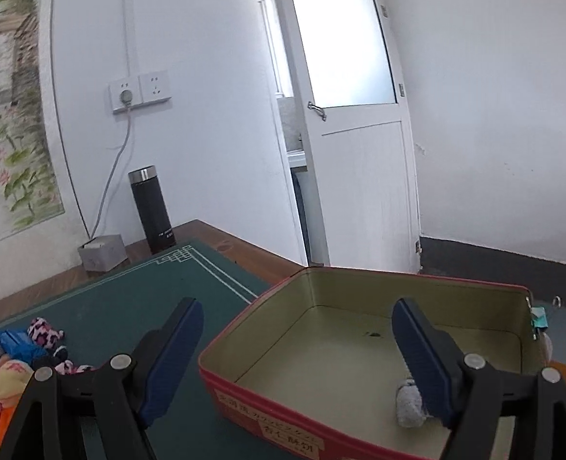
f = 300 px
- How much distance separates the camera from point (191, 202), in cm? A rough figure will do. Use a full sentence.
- Relative to the camera, point (191, 202) sits at a depth of 84 cm.
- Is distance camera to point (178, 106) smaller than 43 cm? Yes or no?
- no
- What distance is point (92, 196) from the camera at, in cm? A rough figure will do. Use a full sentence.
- The distance from the camera to point (92, 196) is 67 cm.
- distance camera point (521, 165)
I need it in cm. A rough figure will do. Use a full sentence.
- The range from the camera to point (521, 165) is 101 cm.
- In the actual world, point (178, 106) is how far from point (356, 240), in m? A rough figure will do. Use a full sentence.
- Measured point to point, point (178, 106) and point (356, 240) are 0.81 m apart.
